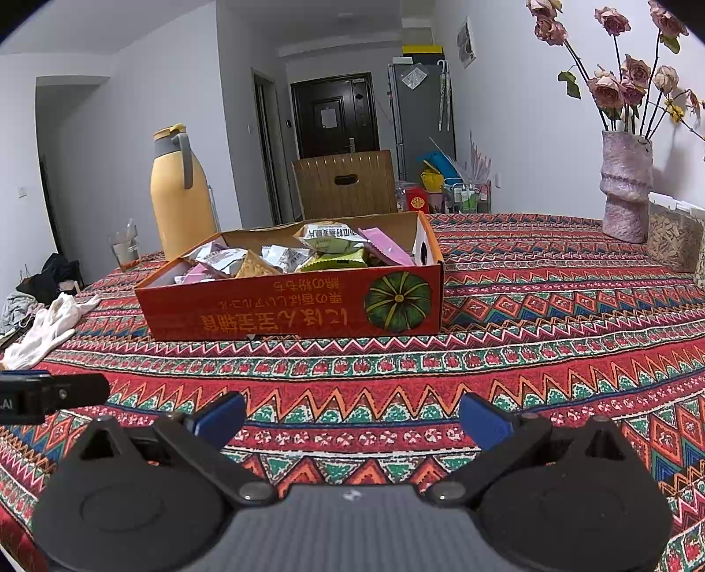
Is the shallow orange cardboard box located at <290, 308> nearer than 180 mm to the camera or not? no
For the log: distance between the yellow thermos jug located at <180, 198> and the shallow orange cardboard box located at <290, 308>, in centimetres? approx. 50.8 cm
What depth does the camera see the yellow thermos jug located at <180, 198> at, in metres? approx. 0.605 m
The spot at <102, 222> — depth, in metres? approx. 2.789 m
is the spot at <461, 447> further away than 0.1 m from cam yes
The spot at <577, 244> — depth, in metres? approx. 0.501 m
